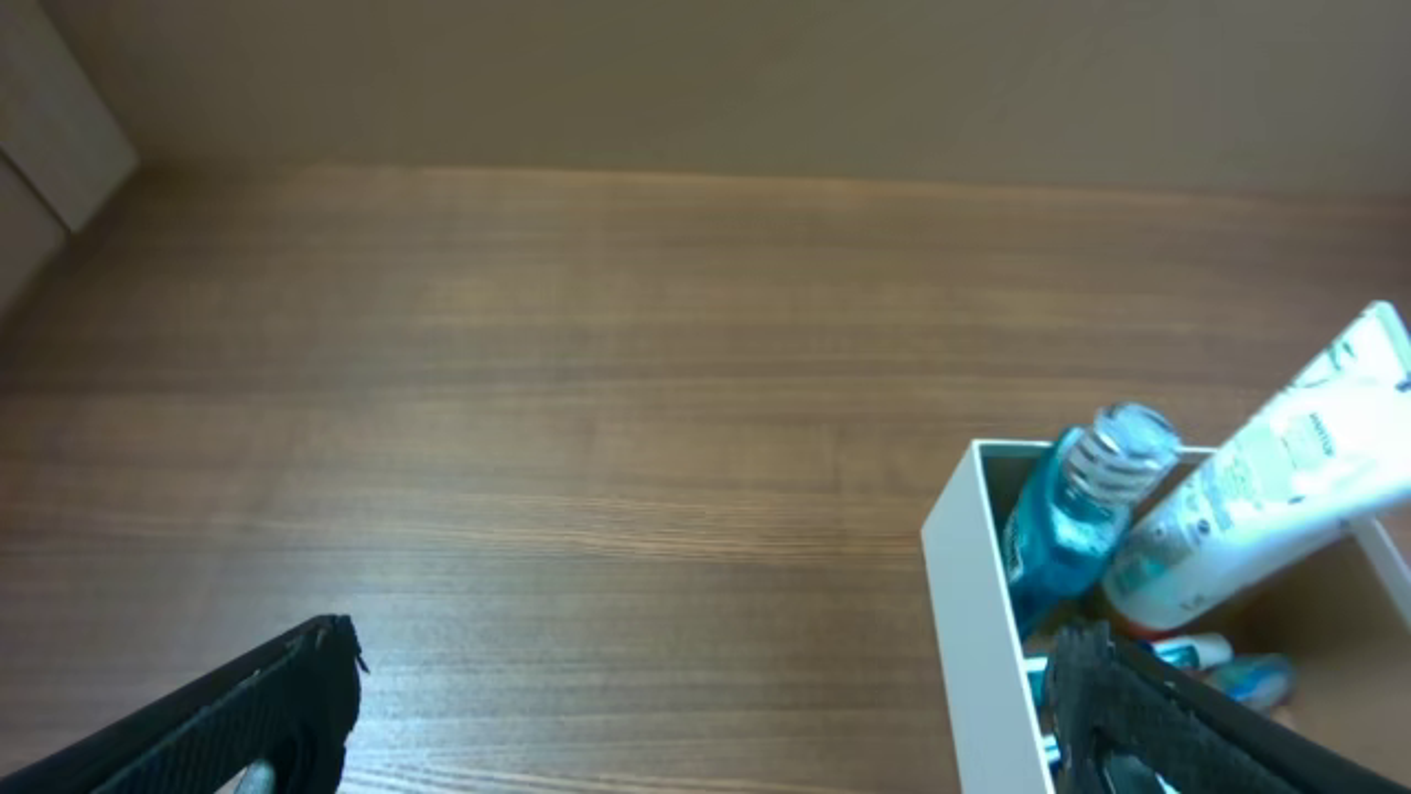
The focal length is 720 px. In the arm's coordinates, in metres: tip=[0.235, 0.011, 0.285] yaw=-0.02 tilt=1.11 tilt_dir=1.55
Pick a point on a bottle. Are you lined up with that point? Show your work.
Bottle: at (1105, 464)
Spot straight below the gripper: below the image
Gap right in the image ≈ 0.156 m
Gap up in the image ≈ 0.118 m
Image right, in the arm's axes = (cos(yaw), sin(yaw)) = (cos(-0.02), sin(-0.02)) = (1.000, -0.020)
Image up, in the arm's axes = (-sin(yaw), cos(yaw)) = (0.020, 1.000)
Move = gap right * image right + gap up * image up = 0.156 * (1.000, -0.020) + 0.118 * (0.020, 1.000) = (0.158, 0.115) m
Target = tip + move = (0.235, 0.011) + (0.158, 0.115) = (0.393, 0.126) m
Length of the move = sqrt(0.158^2 + 0.115^2) = 0.195 m
Lined up (within 0.02 m)? 0.195 >= 0.02, so no
